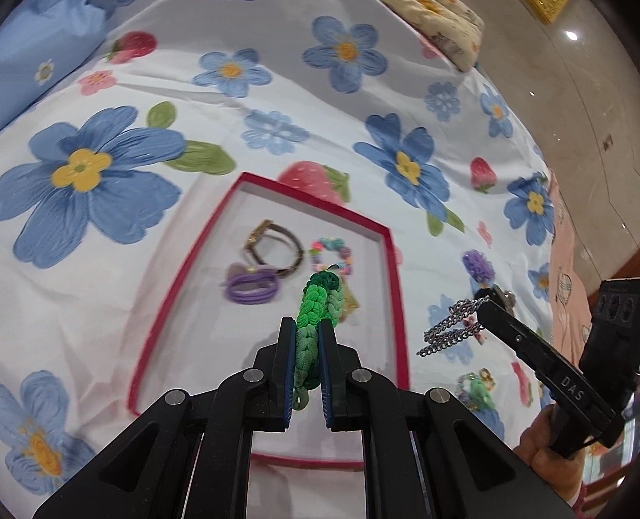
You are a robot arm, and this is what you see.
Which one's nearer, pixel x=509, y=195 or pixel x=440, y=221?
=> pixel x=440, y=221
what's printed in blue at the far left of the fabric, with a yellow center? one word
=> Flower
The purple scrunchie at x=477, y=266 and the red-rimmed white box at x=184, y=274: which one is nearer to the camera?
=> the red-rimmed white box
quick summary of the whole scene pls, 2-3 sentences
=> A black gripper is holding a green braided band over a white surface with a red rim, which also has a few bracelets and a purple band on it. It all sits on a white sheet printed with blue flowers and strawberries. A second black gripper on the right, held by a hand, has a silver chain at its tip.
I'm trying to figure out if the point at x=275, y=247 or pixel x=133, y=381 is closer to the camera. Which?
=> pixel x=133, y=381
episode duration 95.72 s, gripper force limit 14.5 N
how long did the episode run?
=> The episode ran for 95.72 s.
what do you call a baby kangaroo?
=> A joey
